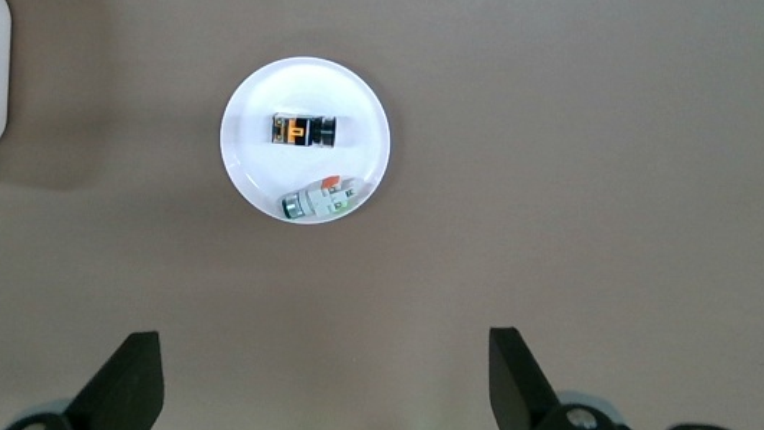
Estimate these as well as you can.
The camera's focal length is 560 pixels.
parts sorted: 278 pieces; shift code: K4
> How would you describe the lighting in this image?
The lighting is soft and a little uneven, with faint, diffuse shadows on the surface.
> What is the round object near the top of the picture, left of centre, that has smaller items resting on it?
It is a white plate.
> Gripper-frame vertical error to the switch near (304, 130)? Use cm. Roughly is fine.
2 cm up
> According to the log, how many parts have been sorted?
The log says 278 pieces have been sorted.
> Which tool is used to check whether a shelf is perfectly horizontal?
A spirit level is used to check that a shelf is horizontal.
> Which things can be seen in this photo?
The photo shows a round white plate holding two small cylindrical components, two dark gripper fingers, and part of a white object at the left edge, all against a plain brownish-grey surface.
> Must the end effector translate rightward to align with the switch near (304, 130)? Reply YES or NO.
NO
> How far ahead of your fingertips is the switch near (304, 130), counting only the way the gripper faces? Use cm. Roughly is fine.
43 cm
